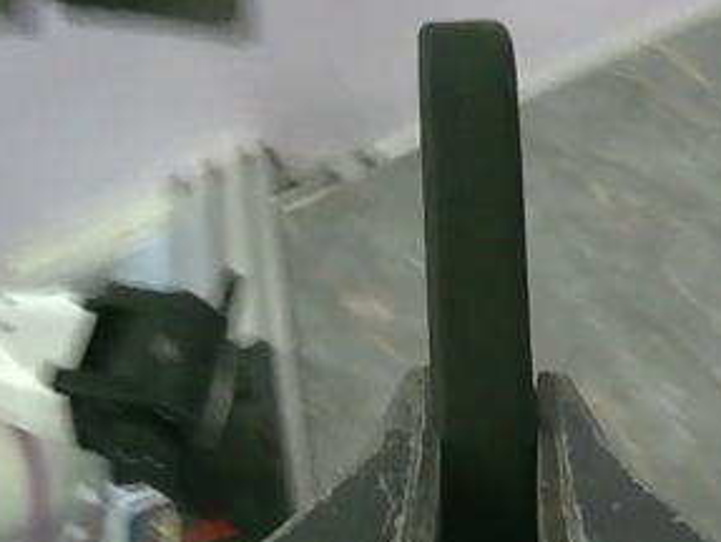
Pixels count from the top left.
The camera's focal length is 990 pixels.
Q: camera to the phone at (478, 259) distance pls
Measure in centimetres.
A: Roughly 11.6 cm from the viewpoint.
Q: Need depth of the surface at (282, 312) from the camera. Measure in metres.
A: The surface at (282, 312) sits about 0.689 m away.
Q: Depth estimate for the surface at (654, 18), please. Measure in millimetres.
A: Looks like 729 mm.
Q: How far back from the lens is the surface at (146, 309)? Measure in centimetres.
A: Around 52.3 cm.
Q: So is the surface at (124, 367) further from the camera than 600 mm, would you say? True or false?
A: false
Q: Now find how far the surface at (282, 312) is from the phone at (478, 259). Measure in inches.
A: They're about 22.7 in apart.
